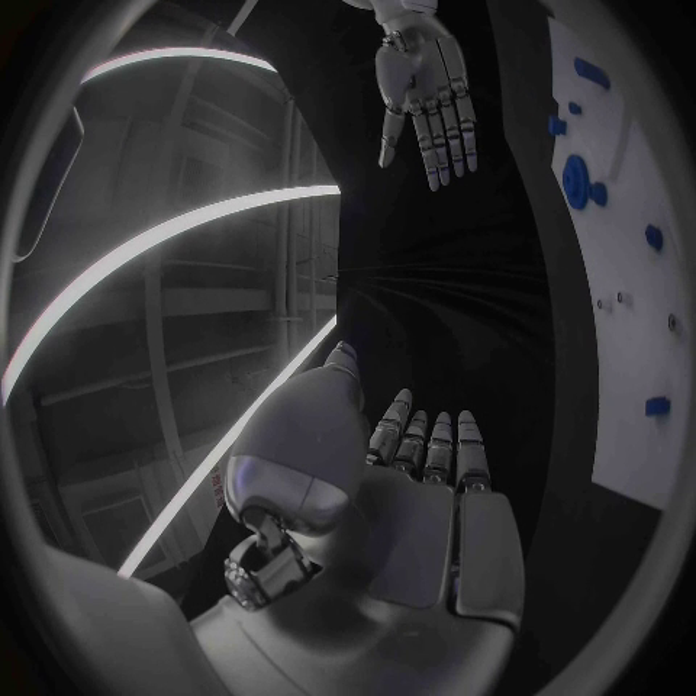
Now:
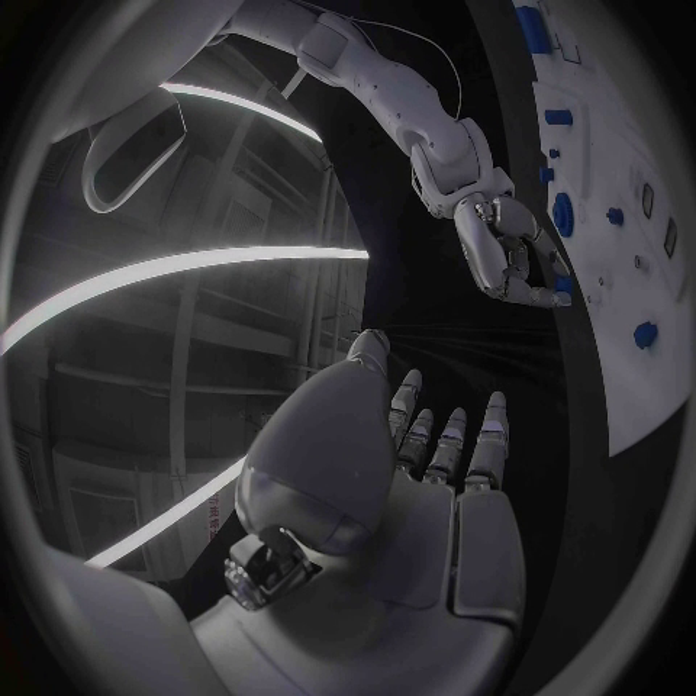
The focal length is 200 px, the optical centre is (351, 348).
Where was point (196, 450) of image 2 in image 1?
[189, 426]
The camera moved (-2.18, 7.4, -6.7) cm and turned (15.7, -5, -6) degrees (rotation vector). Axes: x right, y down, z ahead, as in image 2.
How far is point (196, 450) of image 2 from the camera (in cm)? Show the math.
Same point in image 1: (189, 426)
Lens distortion: too large to triangulate
Estimated depth ≈ 178.4 cm
